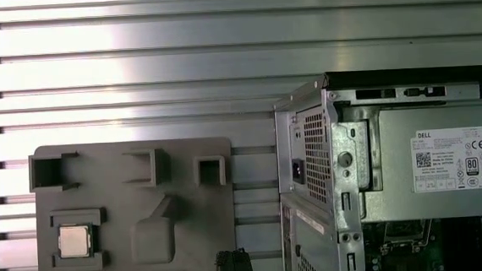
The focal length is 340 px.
**Question:** Swinging the camera left or right: which one points it more away from the cpu?
Options: right | left
**Answer:** right

**Question:** To slide the cpu to the nearest side edge of the photo, which way should it move, right or left?
Options: right | left
**Answer:** left

